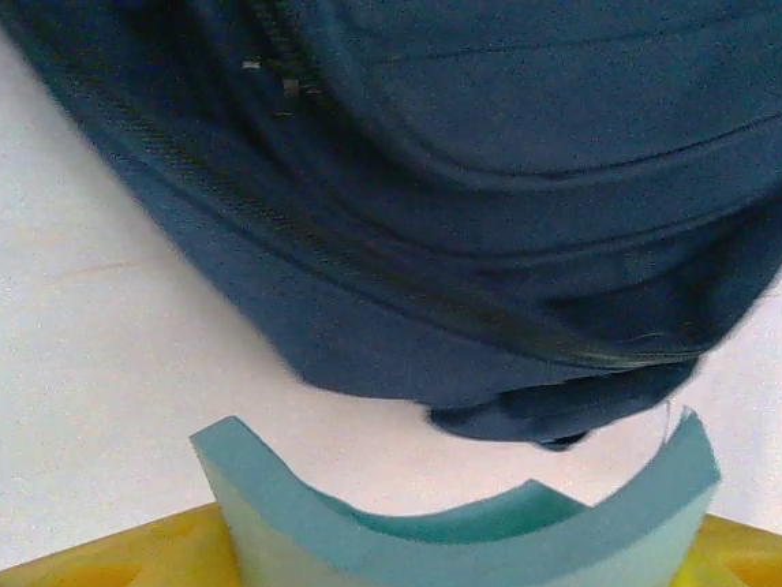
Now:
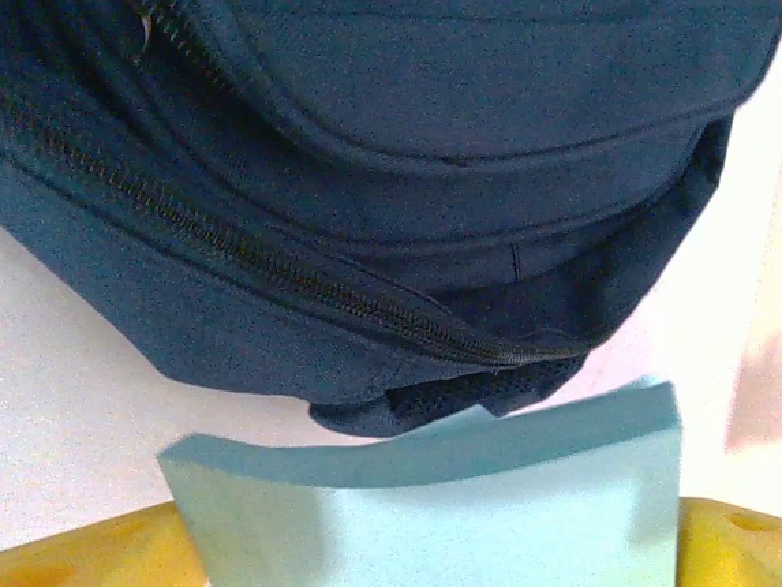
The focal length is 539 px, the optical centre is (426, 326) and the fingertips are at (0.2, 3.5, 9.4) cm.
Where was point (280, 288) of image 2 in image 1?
[399, 299]
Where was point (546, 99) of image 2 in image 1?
[649, 108]
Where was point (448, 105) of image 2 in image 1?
[549, 124]
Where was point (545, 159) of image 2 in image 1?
[649, 165]
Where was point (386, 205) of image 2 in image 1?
[495, 220]
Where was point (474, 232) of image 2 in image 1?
[579, 241]
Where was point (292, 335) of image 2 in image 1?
[412, 341]
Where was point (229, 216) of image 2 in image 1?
[355, 236]
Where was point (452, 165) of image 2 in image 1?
[555, 179]
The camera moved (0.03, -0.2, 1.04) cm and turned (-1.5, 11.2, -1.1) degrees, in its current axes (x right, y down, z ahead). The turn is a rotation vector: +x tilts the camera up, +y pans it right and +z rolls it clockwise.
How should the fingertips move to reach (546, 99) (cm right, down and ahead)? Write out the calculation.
Match in image 1: (649, 108)
Lens distortion: small
Without the rotation = (649, 108) rotated by (1.5, -11.2, 1.1) degrees = (539, 108)
Parallax in y = 108 − 99 = 9 px, too small to triangulate
Depth by eye ≈ 13.6 cm
Right of the camera = (x − centre x) × depth ÷ focal length = (546 − 426) × 13.6 ÷ 539 = 3.0 cm
Down from the camera = (y − centre y) × depth ÷ focal length = (99 − 326) × 13.6 ÷ 539 = -5.7 cm
From the fingertips = (right, down, depth) − fingertips = (3.0, -5.7, 13.6) − (0.2, 3.5, 9.4) = (2.8, -9.2, 4.2) cm
Would the fingertips close on that exact spot? no
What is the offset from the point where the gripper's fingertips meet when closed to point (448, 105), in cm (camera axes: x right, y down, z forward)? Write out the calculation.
Match in image 1: (549, 124)
Lens distortion: small
Without the rotation = (549, 124) rotated by (1.5, -11.2, 1.1) degrees = (446, 114)
Parallax in y = 114 − 105 = 9 px, too small to triangulate
Depth by eye ≈ 12.0 cm
Right of the camera = (x − centre x) × depth ÷ focal length = (448 − 426) × 12.0 ÷ 539 = 0.5 cm
Down from the camera = (y − centre y) × depth ÷ focal length = (105 − 326) × 12.0 ÷ 539 = -4.9 cm
From the fingertips = (right, down, depth) − fingertips = (0.5, -4.9, 12.0) − (0.2, 3.5, 9.4) = (0.3, -8.4, 2.6) cm
Would the fingertips close on that exact spot? no
